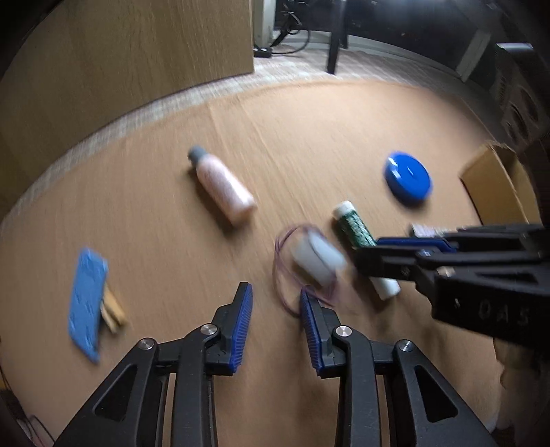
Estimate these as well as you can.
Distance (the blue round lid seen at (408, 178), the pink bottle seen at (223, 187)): 14.2 centimeters
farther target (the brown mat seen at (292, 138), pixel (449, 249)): The brown mat seen at (292, 138)
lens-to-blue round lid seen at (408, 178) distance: 14.3 centimeters
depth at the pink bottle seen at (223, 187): 12.1 centimeters
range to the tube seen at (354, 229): 12.4 centimeters
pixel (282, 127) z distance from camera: 16.6 centimeters
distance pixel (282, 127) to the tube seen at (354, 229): 10.7 centimeters
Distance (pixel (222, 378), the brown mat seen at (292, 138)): 18.1 centimeters
